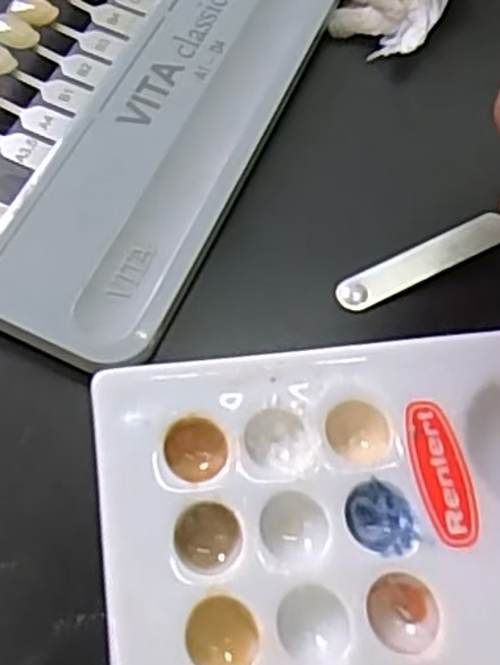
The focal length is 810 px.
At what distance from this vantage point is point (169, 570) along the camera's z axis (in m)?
0.126

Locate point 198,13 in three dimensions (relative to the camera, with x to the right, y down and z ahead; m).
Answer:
(-0.012, -0.074, 0.180)

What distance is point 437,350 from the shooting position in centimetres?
14.8

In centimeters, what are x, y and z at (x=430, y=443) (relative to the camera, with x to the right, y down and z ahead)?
(2.9, 1.7, 14.0)

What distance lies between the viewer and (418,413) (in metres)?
0.142

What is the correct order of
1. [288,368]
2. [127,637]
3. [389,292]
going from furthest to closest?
[389,292] > [288,368] > [127,637]

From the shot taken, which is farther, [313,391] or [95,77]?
[95,77]

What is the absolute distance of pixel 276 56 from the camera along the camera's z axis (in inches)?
7.02

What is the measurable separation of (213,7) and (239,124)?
0.035 metres

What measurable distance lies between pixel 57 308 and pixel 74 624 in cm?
5.2

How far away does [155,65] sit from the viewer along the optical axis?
0.567ft

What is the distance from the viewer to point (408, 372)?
145mm

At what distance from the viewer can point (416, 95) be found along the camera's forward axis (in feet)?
0.658

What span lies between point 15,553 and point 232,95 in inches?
3.94

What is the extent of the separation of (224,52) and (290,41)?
0.053ft

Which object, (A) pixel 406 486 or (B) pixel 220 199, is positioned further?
(B) pixel 220 199

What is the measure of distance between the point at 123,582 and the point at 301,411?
39 millimetres

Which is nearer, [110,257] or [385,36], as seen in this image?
[110,257]

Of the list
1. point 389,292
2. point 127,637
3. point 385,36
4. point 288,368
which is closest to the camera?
point 127,637

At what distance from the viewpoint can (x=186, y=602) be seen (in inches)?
4.90

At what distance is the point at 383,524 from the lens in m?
0.137

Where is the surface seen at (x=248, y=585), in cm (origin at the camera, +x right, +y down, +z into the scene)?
(-0.1, 3.7, 12.7)
